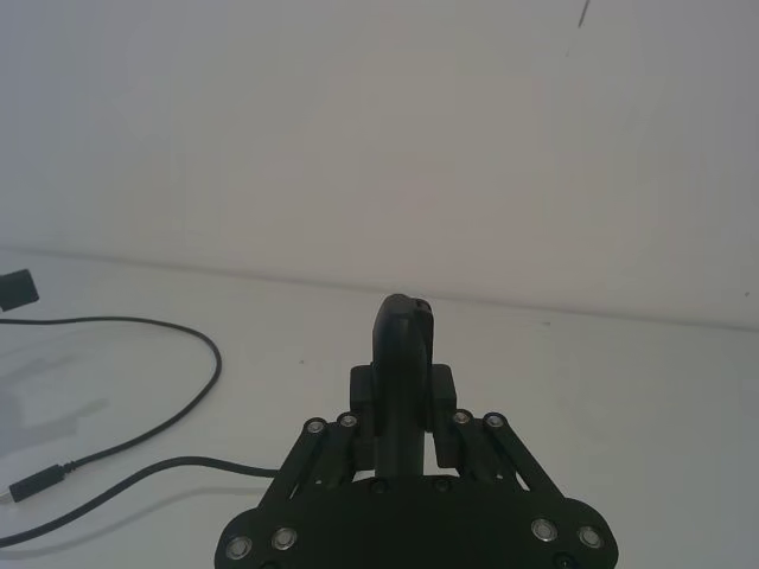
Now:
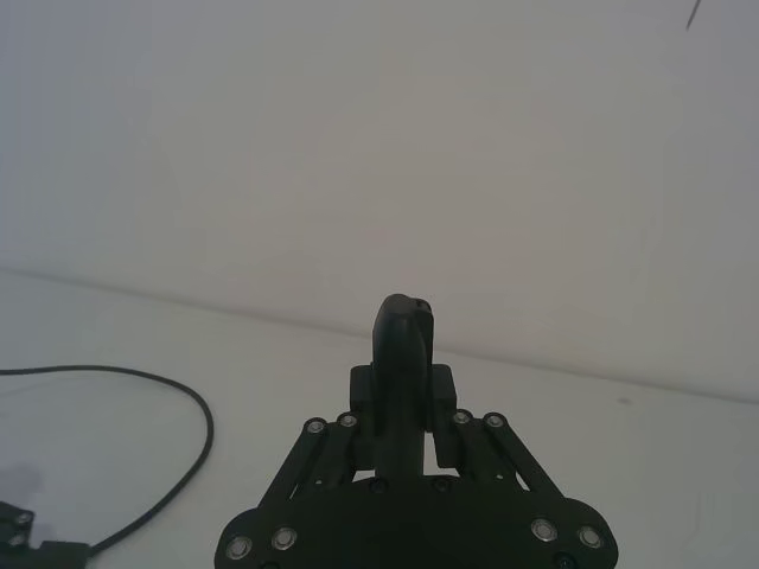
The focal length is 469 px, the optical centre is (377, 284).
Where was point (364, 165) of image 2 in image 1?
[339, 120]
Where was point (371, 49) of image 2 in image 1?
[341, 17]
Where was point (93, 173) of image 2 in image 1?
[92, 135]
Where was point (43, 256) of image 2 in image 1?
[48, 214]
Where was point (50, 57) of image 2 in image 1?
[43, 26]
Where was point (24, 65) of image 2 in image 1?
[18, 34]
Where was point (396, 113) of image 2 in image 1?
[365, 73]
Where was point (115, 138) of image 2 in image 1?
[112, 101]
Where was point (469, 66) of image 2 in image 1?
[425, 31]
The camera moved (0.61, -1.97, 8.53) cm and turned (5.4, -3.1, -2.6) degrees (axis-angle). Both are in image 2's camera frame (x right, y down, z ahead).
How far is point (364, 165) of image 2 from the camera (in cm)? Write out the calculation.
Match in image 1: (339, 120)
Lens distortion: small
Corrected for the turn = (339, 120) rotated by (-5.4, 3.1, 2.6) degrees = (371, 168)
Shift in x = 371 - 364 = 7 px, too small to triangulate
Depth by eye: about 44.3 cm
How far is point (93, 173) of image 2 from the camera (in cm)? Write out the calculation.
Match in image 1: (92, 135)
Lens distortion: small
Corrected for the turn = (92, 135) rotated by (-5.4, 3.1, 2.6) degrees = (138, 175)
Shift in x = 138 - 93 = 45 px
Pixels from centre = 138 - 377 = -239 px
Depth = (focal length * move right - pixels from centre * move ahead) / shift = (469 * 0.61 - (-239) * 8.53) / 45 = (286.09 - (-2038.67)) / 45 = 2324.76 / 45 = 51.7 cm
